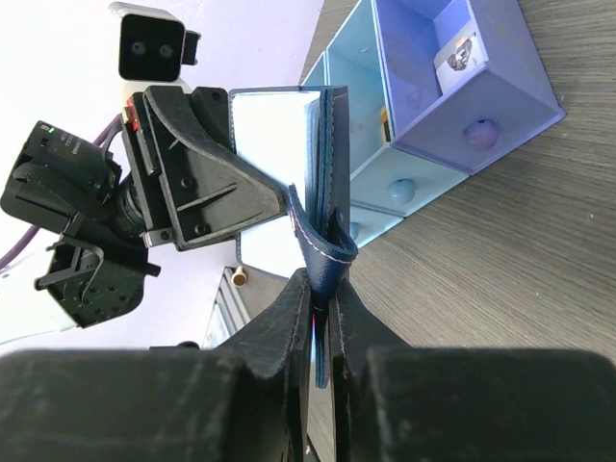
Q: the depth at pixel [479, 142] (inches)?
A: 9.8 inches
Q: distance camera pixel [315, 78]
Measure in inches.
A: 16.6 inches
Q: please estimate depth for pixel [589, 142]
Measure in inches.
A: 8.9 inches
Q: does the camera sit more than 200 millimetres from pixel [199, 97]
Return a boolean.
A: true
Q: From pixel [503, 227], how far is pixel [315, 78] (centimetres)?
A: 24.9 centimetres
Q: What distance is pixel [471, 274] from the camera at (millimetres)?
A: 283 millimetres
